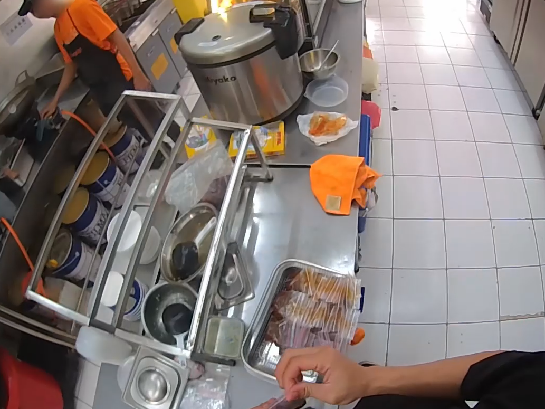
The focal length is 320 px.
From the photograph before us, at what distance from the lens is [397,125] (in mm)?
2096

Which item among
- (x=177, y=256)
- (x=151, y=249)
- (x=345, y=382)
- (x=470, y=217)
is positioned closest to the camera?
(x=345, y=382)

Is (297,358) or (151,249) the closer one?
(297,358)

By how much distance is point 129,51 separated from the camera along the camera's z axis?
154.6 cm

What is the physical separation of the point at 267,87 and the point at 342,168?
1.291 feet

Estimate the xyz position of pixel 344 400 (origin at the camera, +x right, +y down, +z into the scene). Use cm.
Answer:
(8.7, 25.6, 35.6)

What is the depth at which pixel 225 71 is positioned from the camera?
987mm

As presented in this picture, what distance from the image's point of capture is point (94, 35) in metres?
1.386

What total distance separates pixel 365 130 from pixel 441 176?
28.13 inches

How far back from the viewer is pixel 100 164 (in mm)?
2052

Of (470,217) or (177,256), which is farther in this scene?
(470,217)

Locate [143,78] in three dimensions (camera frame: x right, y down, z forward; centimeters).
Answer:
(-73.7, -69.3, 161.8)

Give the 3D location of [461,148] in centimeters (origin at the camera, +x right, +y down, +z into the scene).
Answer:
(127.8, -36.2, 190.3)

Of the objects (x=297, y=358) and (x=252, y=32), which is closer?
(x=297, y=358)

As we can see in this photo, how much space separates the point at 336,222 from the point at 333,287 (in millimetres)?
233

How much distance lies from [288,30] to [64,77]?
1.485m

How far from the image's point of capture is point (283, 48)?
3.052ft

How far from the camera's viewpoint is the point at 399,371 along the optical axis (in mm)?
383

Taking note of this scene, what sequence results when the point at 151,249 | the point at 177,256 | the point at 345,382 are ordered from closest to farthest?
the point at 345,382 → the point at 177,256 → the point at 151,249

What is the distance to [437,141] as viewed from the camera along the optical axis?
1.937m

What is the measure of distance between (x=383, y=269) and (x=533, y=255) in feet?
3.020

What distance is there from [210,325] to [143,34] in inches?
96.08

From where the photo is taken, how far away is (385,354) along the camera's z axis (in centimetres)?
139.9
